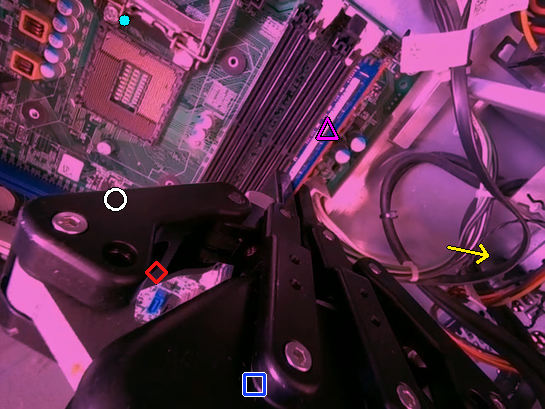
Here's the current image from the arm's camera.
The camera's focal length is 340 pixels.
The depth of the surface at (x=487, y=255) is 9.0 inches.
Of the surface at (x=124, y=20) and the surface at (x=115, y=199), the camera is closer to the surface at (x=115, y=199).
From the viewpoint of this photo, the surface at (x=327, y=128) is 5.9 inches away.
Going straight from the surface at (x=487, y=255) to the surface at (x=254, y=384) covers 8.9 inches.
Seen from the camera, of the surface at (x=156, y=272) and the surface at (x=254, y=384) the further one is the surface at (x=156, y=272).
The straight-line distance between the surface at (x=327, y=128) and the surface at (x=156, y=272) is 3.8 inches.
